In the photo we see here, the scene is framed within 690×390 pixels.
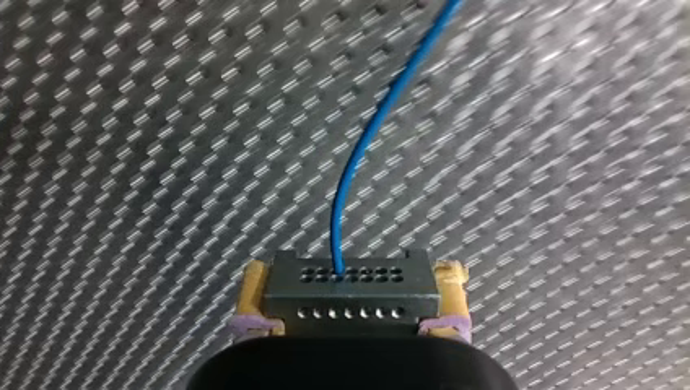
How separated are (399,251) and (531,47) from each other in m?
0.14

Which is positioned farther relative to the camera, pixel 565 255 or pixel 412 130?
pixel 565 255

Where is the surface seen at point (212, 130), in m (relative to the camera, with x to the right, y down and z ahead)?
(-0.078, -0.045, 0.283)

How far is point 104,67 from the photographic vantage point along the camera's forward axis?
26.8cm

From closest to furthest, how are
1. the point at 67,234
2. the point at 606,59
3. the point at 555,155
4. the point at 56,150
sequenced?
1. the point at 606,59
2. the point at 555,155
3. the point at 56,150
4. the point at 67,234

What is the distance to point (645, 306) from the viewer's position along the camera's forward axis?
1.066 feet

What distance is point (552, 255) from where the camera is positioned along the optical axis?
0.31 meters

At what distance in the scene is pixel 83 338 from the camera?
390mm

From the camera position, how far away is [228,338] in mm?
376

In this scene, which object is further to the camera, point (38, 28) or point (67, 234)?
point (67, 234)

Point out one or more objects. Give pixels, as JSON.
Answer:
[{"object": "black connector", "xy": [350, 301]}, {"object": "blue cable", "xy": [363, 142]}]

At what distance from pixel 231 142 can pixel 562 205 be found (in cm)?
19.8

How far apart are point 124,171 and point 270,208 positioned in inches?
3.62

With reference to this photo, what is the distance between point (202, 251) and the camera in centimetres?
33.2

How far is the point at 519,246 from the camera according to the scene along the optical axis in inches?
12.14

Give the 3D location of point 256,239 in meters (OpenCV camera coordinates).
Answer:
(-0.060, 0.020, 0.323)

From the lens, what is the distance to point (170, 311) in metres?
0.36

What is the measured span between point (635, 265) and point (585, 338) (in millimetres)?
69
